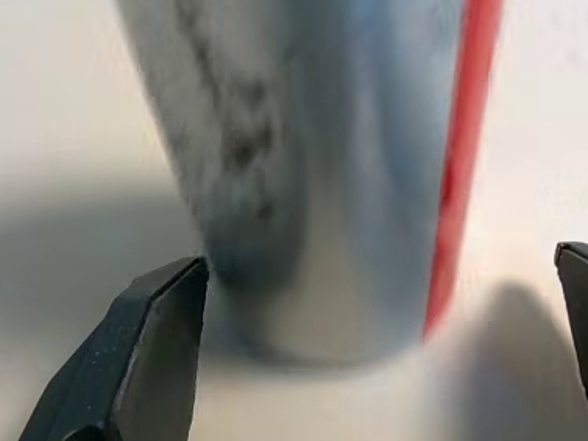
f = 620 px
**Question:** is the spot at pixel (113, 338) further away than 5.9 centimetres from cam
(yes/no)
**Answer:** yes

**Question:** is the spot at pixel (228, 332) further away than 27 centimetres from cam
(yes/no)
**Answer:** no

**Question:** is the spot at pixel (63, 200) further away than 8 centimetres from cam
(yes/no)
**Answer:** yes

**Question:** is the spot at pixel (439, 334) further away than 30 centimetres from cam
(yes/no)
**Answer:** no

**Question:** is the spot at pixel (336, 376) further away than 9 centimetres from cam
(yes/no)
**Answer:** yes

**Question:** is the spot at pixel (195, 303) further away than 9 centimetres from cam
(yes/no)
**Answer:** yes

